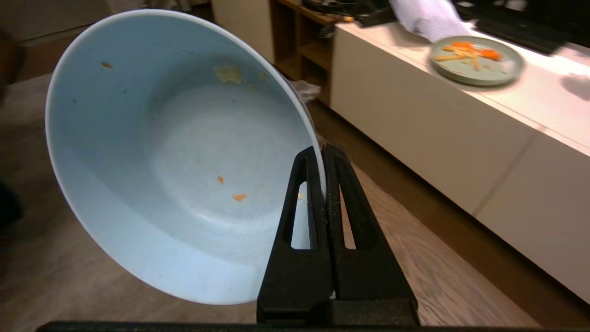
When point x=569, y=194 and point x=469, y=134 are compared by distance to the camera, the closer is point x=569, y=194.
From the look of it, point x=32, y=155 is 45.5 inches from the camera.
Relative to the camera, point x=323, y=23 sits at a depth of 35.3 inches.
Point x=539, y=289 lies at roughly 29.1 inches from the camera.
Point x=344, y=83 appears at a camera distance of 38.3 inches.
The picture puts point x=390, y=19 at a depth of 32.7 inches.
